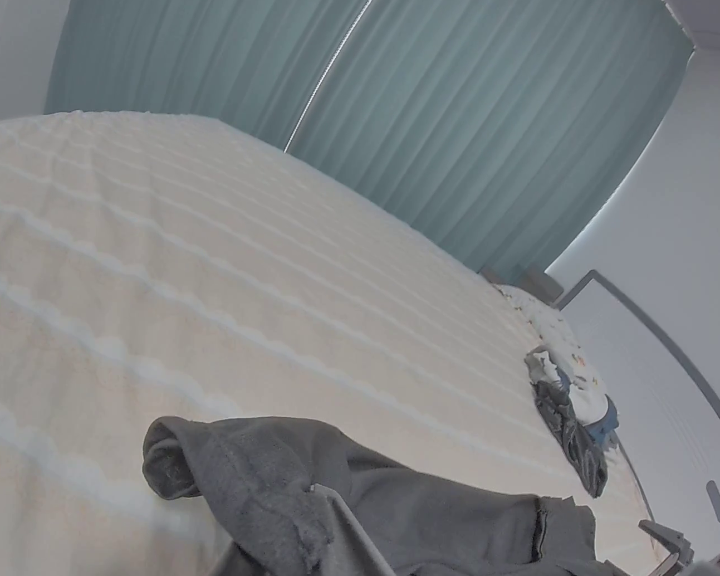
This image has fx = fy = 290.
| closest between pixel x=529, y=248 and pixel x=152, y=390 | pixel x=152, y=390 |
| depth to pixel x=332, y=327 | 30.5 cm |
| pixel x=332, y=327 to pixel x=255, y=390 straight line | 13.3 cm |
